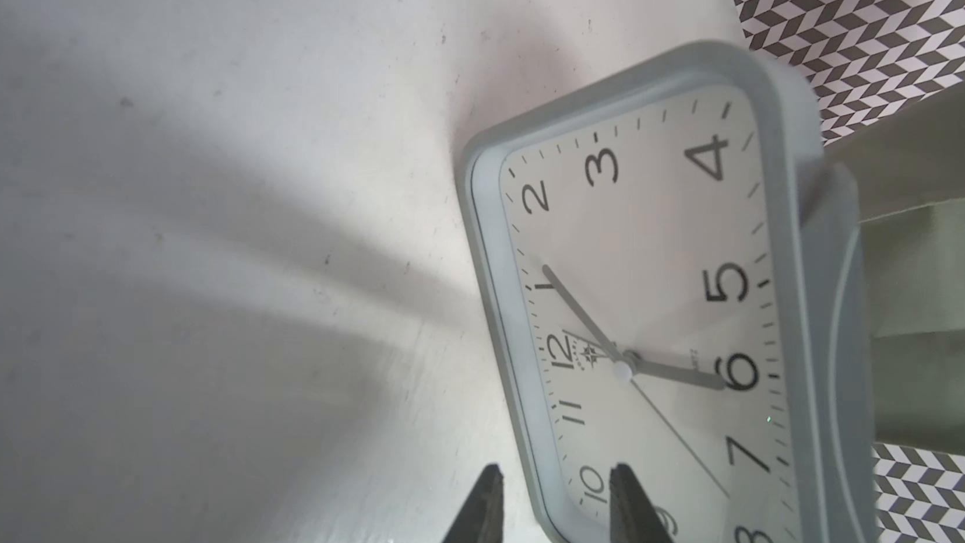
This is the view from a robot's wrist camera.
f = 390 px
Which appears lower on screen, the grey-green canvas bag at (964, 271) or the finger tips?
The finger tips
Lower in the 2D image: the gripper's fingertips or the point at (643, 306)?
The gripper's fingertips
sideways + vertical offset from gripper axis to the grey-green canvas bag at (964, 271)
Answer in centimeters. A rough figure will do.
Right 30 centimeters; down 5 centimeters
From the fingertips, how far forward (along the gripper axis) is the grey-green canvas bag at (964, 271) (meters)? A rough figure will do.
Around 0.17 meters
